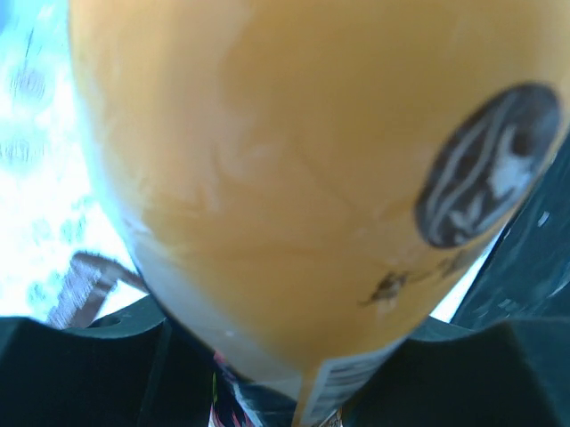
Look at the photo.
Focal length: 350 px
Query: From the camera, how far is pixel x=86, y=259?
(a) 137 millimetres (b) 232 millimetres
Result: b
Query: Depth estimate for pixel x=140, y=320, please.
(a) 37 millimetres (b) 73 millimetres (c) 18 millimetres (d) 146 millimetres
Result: b
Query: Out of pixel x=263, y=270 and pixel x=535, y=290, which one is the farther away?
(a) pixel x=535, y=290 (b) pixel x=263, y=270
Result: a
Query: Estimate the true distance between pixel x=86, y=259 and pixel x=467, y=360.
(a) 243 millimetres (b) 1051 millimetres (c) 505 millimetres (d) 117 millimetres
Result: a
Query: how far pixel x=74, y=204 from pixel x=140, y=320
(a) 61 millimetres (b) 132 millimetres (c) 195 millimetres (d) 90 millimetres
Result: c
